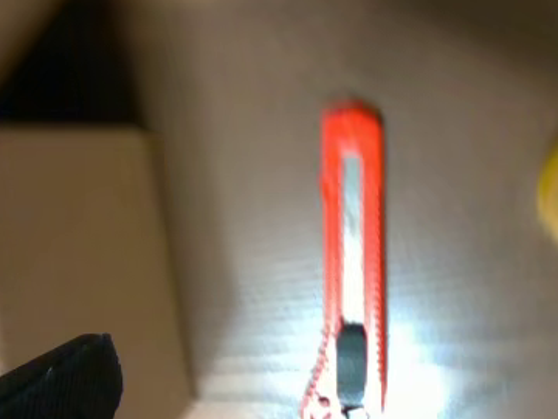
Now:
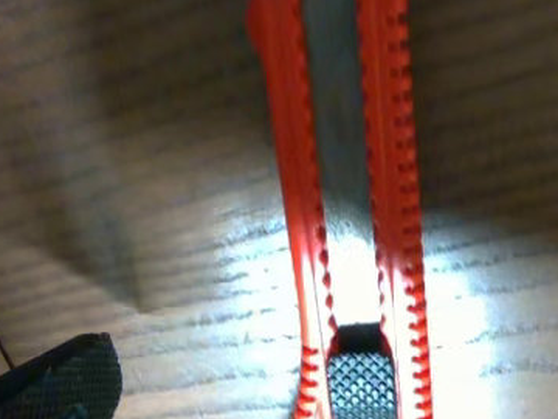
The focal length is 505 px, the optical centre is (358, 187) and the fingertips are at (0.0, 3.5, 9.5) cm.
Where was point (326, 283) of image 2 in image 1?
[339, 302]
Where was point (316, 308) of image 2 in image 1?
[334, 311]
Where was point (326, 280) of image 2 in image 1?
[339, 300]
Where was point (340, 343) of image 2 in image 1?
[343, 330]
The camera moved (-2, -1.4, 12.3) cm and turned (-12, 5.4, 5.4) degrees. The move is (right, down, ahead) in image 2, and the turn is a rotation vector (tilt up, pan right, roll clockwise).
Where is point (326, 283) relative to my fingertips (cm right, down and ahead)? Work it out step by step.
Match in image 1: (339, 302)
Lens distortion: small
With the camera's turn undone = (339, 302) rotated by (12, -5.4, -5.4) degrees = (298, 198)
Parallax in y = 198 - 283 = -85 px
Pixels from centre = 198 - 187 = 11 px
Depth = (focal length * move down - pixels from centre * move ahead) / parallax = (505 * (-1.4) - 11 * 12.3) / (-85) = (-707 - 135.3) / (-85) = -842.3 / (-85) = 9.9 cm
Right of the camera = (x - centre x) * depth / focal length = (326 - 358) * 9.9 / 505 = -0.6 cm
Down from the camera = (y - centre y) * depth / focal length = (283 - 187) * 9.9 / 505 = 1.9 cm
From the fingertips = (right, down, depth) - fingertips = (-0.6, 1.9, 9.9) - (0.0, 3.5, 9.5) = (-0.6, -1.6, 0.4) cm
Would the fingertips close on that exact spot? maybe
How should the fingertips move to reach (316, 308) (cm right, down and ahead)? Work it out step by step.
Match in image 1: (334, 311)
Lens distortion: small
With the camera's turn undone = (334, 311) rotated by (12, -5.4, -5.4) degrees = (294, 207)
Parallax in y = 207 - 308 = -101 px
Pixels from centre = 207 - 187 = 20 px
Depth = (focal length * move down - pixels from centre * move ahead) / parallax = (505 * (-1.4) - 20 * 12.3) / (-101) = (-707 - 246) / (-101) = -953 / (-101) = 9.4 cm
Right of the camera = (x - centre x) * depth / focal length = (316 - 358) * 9.4 / 505 = -0.8 cm
Down from the camera = (y - centre y) * depth / focal length = (308 - 187) * 9.4 / 505 = 2.3 cm
From the fingertips = (right, down, depth) - fingertips = (-0.8, 2.3, 9.4) - (0.0, 3.5, 9.5) = (-0.8, -1.2, -0.1) cm
Would the fingertips close on that exact spot? maybe
